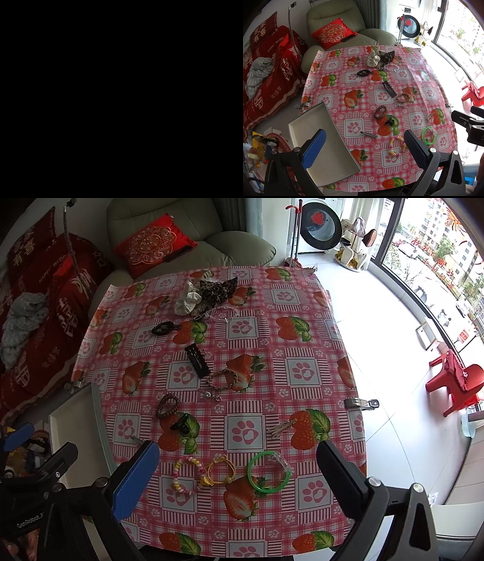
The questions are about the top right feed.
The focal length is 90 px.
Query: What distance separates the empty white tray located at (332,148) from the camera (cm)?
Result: Roughly 30 cm from the viewpoint.
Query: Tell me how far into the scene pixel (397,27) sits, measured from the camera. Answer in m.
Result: I'd estimate 1.30 m.
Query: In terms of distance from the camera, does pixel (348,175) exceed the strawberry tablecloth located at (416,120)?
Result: no
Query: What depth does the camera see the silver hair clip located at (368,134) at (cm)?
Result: I'd estimate 32 cm.
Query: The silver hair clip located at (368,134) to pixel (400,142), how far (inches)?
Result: I get 5 in.
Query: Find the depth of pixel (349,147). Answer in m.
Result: I'd say 0.30 m.
